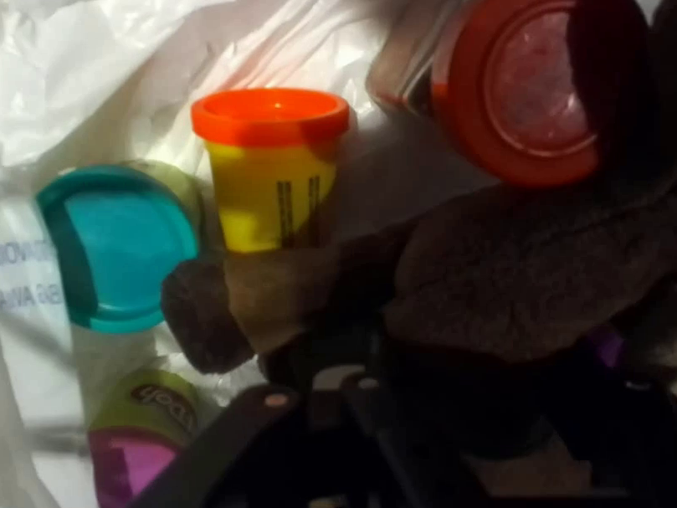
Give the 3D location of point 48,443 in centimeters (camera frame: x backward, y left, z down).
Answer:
(-18.2, 8.5, 5.6)

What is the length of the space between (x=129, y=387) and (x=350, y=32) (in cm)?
15.4

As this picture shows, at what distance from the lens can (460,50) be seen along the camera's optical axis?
0.380 ft

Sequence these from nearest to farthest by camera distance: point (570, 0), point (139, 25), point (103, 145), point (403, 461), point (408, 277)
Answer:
point (403, 461) → point (570, 0) → point (408, 277) → point (139, 25) → point (103, 145)

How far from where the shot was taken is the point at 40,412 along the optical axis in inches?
7.03

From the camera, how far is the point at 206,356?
0.513 feet

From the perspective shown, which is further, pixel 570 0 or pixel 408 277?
pixel 408 277

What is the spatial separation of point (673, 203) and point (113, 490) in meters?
0.185

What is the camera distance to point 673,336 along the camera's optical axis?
12.4 centimetres

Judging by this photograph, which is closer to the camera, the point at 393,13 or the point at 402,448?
the point at 402,448

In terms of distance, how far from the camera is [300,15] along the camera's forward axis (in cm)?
20.4

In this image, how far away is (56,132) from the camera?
0.166 m

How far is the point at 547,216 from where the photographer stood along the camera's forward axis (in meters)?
0.126

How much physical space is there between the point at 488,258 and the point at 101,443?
144 millimetres

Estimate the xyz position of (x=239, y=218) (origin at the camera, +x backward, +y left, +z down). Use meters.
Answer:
(-0.197, 0.031, -0.011)

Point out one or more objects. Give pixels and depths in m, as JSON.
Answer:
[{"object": "brown plush animal", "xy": [528, 275], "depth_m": 0.125}]

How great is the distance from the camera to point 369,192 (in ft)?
0.763
